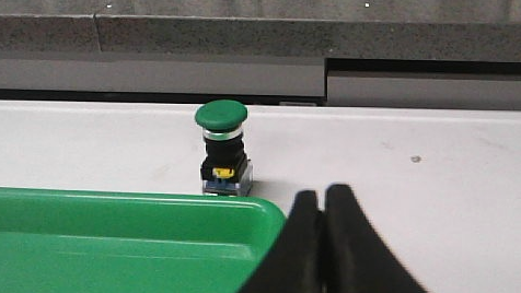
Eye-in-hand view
In a left-right flipped copy of this image, is the gripper to the right or left of the green cap near <223, 115>?
left
If the camera were level and pointing due south, would the green tray near <82, 273> be toward the west or east?
east
